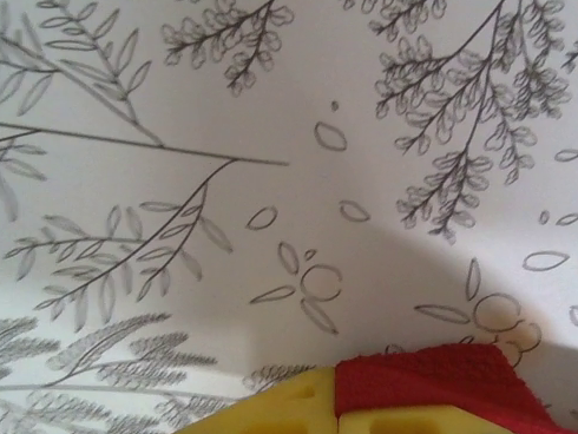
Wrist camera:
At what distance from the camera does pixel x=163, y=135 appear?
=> roughly 9.1 cm
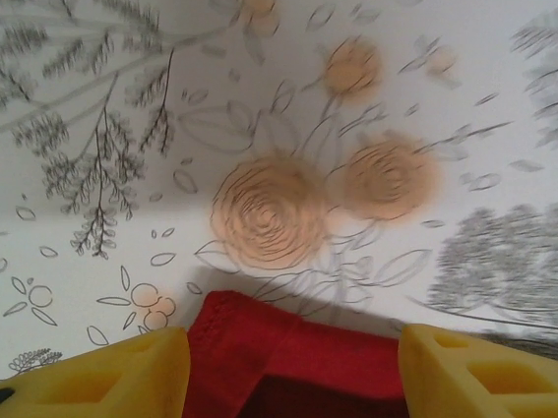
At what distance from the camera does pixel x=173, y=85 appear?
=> roughly 12.9 cm
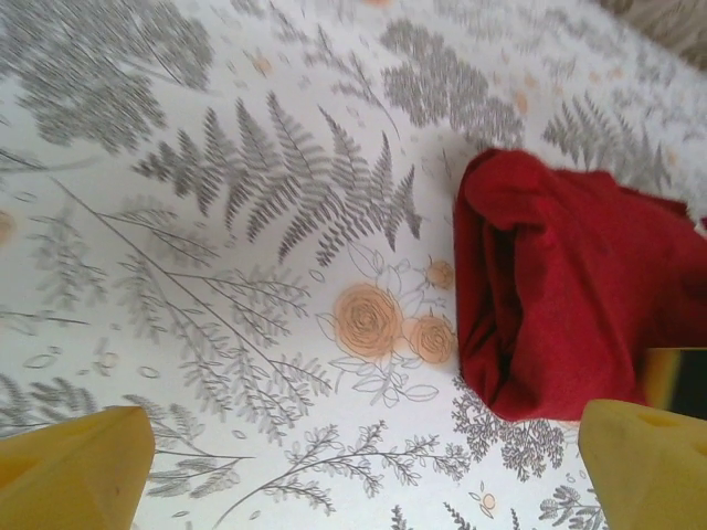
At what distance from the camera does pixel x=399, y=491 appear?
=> roughly 21.0 cm
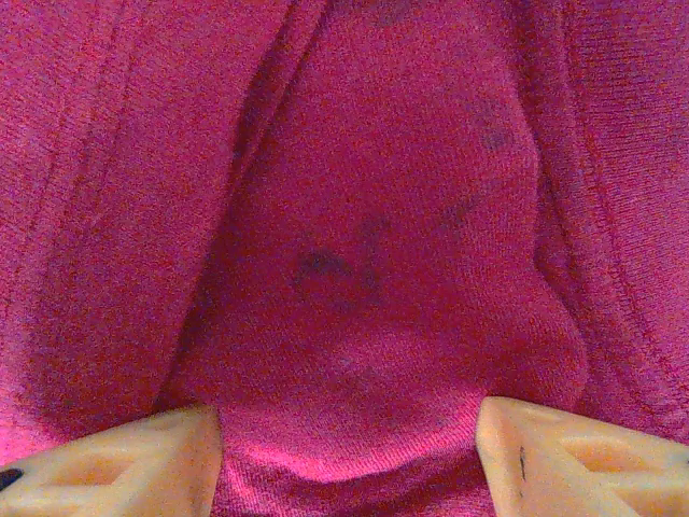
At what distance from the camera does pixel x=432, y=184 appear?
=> roughly 7.8 cm
